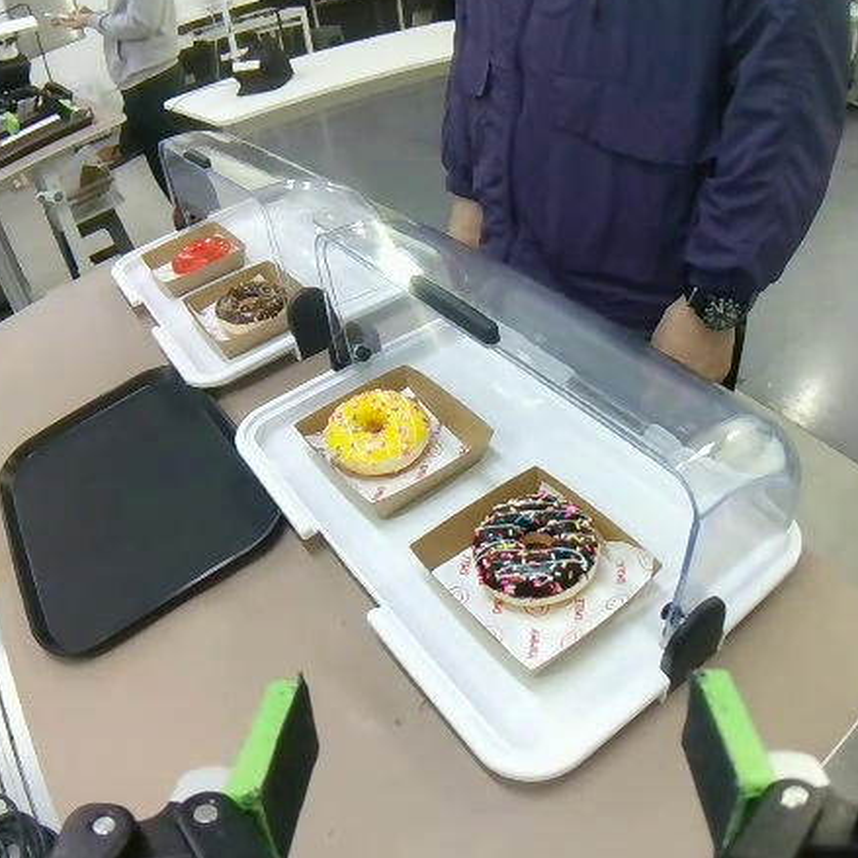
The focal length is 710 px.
For my lab report, what is the width of the yellow donut? Use centimeters. Tell me briefly.
To grasp the yellow donut, the gripper must open about 9.3cm.
How far off is the black tray at (133,501) from the yellow donut at (378,429)? Use centimeters. Tell me briefly.
The estimated distance from the black tray at (133,501) to the yellow donut at (378,429) is 25.8cm.
